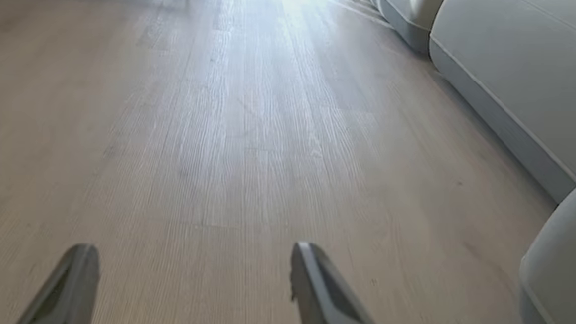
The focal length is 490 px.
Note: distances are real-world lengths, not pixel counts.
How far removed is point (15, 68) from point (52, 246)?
0.814 m

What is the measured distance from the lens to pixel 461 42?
1601mm

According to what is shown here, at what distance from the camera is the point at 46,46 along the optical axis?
59.11 inches

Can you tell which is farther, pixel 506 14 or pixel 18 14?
pixel 18 14

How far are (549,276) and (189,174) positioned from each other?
653mm

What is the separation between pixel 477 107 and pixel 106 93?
1035 mm

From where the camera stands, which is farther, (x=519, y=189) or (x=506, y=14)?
(x=506, y=14)

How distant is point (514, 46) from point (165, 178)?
0.943 meters

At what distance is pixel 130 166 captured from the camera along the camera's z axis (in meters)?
0.989

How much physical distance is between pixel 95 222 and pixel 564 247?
0.701 meters

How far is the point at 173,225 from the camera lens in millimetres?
852

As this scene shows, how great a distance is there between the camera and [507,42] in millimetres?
1360

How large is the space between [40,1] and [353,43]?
1.294 metres

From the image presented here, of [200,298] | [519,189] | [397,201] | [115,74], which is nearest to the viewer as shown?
[200,298]

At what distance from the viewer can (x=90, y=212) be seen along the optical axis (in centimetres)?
83.5

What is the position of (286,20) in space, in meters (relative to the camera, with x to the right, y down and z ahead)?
(-0.017, -0.621, 2.210)

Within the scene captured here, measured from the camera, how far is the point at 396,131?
4.516 feet

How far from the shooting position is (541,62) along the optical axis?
1.213m

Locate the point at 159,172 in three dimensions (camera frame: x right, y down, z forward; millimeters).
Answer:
(-269, 21, 988)

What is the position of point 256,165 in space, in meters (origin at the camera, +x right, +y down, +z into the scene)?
(-0.073, 0.008, 1.091)

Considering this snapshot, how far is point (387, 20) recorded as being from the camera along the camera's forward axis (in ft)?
7.617

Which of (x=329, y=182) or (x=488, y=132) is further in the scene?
(x=488, y=132)

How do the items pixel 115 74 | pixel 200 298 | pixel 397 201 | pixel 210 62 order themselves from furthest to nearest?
pixel 210 62 > pixel 115 74 > pixel 397 201 > pixel 200 298
